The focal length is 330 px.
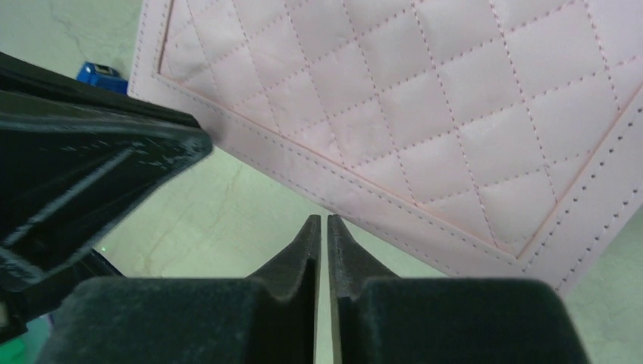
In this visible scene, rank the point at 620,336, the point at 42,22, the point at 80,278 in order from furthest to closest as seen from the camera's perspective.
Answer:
the point at 80,278 > the point at 42,22 > the point at 620,336

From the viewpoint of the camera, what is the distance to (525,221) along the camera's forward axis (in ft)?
0.387

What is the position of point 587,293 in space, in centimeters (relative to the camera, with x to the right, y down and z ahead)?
(16.5, 6.7, 20.7)

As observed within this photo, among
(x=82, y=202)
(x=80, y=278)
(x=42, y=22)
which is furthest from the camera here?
(x=80, y=278)

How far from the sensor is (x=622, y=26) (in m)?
0.098

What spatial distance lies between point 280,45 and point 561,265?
0.457 feet

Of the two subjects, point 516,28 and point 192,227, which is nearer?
point 516,28

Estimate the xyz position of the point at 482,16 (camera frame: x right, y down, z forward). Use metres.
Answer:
(0.053, -0.059, 0.112)

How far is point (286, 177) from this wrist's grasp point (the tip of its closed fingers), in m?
0.027

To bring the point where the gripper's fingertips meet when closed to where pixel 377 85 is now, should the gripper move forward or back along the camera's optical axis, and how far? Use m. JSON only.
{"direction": "back", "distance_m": 0.020}

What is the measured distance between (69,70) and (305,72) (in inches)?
13.97

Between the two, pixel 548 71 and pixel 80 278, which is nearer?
pixel 548 71

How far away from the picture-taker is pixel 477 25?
113mm

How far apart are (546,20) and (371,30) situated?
0.058m

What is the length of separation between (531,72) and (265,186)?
0.711ft

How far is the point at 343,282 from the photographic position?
0.074 meters

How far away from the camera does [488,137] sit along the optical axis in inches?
4.64

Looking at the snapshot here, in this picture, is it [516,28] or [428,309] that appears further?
[516,28]

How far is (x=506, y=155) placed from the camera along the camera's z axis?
117 millimetres

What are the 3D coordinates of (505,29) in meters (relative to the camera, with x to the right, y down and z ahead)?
(0.060, -0.053, 0.110)

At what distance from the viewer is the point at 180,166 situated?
5.74 inches

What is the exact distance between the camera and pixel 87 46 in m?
0.336

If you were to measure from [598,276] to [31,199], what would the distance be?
288mm

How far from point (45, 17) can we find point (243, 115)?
0.362 m

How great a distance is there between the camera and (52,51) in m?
0.359

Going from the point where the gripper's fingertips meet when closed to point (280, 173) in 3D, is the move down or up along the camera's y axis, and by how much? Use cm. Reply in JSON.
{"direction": "up", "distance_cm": 2.2}

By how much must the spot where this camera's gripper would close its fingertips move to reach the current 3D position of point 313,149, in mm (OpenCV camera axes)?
(-5, -32, -4)
